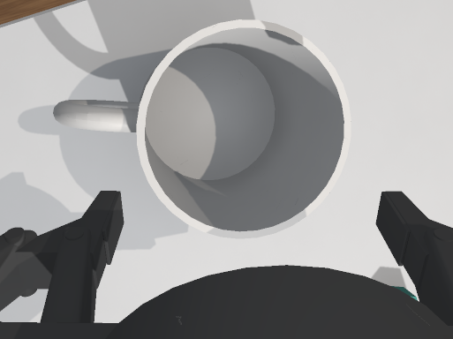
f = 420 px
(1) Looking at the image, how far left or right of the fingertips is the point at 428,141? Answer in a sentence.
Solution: The horizontal offset in the image from the tool tip to the point at 428,141 is 130mm right.
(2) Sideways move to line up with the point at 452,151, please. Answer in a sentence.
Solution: Measured sideways from the fingers, the position of the point at 452,151 is 148mm right.
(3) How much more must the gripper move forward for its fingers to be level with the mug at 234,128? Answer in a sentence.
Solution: The approach depth from the fingertips to the mug at 234,128 is about 121mm.
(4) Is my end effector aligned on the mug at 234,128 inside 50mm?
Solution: yes
